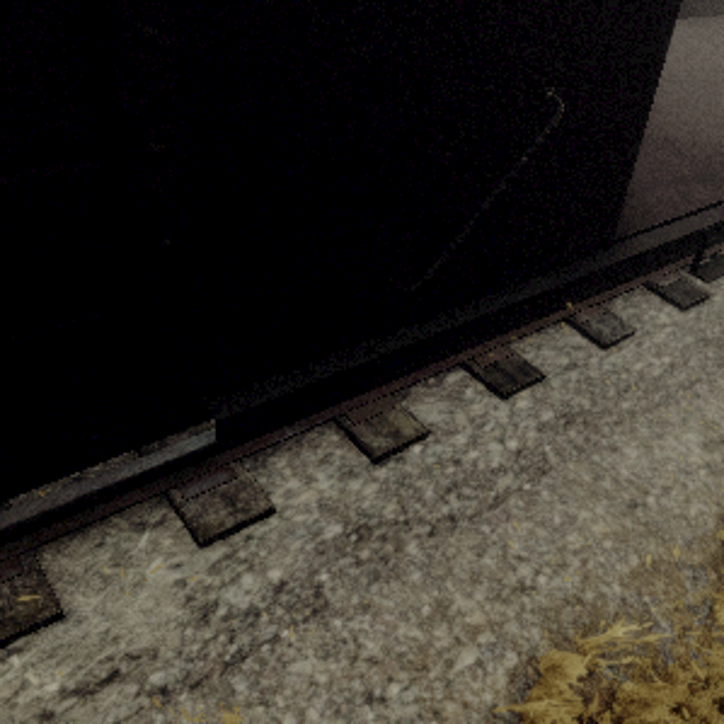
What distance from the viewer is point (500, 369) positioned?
526 cm

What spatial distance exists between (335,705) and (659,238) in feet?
10.00

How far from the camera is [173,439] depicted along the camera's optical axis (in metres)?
4.64

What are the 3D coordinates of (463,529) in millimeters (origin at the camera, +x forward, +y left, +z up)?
(4462, -610, -958)

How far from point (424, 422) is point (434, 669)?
1.56 m

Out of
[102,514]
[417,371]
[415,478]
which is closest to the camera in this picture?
[102,514]

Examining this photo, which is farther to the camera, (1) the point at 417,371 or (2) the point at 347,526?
(1) the point at 417,371

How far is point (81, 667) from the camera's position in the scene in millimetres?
3694

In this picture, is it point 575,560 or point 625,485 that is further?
point 625,485

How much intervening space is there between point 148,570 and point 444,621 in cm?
145

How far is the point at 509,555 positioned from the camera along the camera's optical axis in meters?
4.32

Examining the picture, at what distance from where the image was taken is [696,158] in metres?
5.40

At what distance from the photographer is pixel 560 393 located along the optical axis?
17.0 feet

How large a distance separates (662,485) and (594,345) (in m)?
1.28

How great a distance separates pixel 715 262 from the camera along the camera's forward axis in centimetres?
485

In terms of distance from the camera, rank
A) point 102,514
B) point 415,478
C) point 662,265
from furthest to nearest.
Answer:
point 662,265
point 415,478
point 102,514

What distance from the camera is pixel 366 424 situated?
4.79 m

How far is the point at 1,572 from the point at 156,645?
78 centimetres

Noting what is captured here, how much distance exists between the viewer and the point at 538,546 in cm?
437

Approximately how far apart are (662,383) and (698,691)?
86.9 inches

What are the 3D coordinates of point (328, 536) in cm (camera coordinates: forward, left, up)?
(424, 14, -91)

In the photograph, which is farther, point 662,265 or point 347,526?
point 662,265

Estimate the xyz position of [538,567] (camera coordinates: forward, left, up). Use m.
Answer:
(4.26, -1.00, -1.15)
